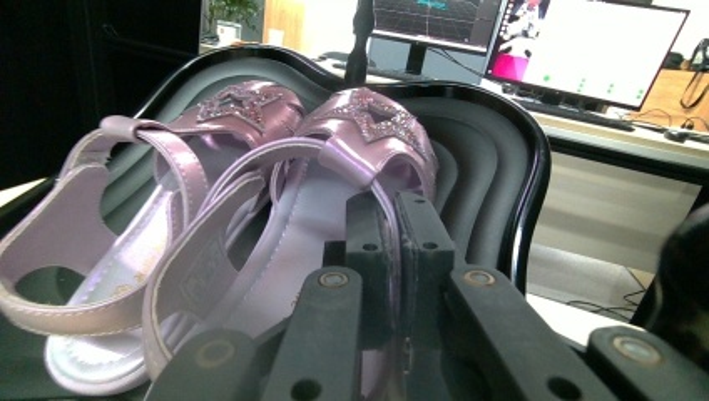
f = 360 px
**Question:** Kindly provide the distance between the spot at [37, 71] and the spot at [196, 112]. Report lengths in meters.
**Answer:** 1.398 m.

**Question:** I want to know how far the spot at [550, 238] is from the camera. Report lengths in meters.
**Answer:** 1.282 m.

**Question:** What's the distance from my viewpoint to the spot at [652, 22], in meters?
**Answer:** 1.273 m.

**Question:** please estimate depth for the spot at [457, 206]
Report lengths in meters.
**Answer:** 0.216 m.

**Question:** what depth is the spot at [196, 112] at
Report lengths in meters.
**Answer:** 0.183 m.

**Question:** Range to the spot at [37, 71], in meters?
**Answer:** 1.156 m.

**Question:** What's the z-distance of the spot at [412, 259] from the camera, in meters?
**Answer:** 0.078 m.

